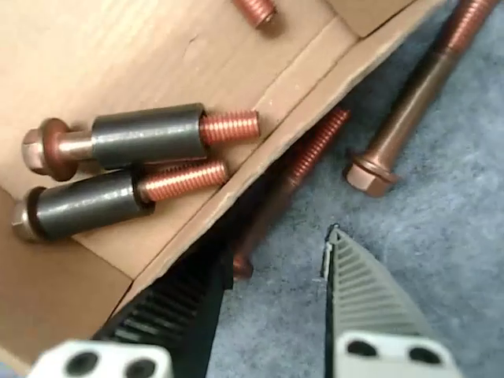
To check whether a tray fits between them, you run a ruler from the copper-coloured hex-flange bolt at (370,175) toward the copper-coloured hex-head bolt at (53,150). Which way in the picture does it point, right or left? Left
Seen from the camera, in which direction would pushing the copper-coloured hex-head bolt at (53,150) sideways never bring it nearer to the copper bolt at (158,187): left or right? Left
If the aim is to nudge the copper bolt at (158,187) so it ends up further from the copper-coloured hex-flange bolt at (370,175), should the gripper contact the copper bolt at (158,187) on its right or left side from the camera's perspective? Right
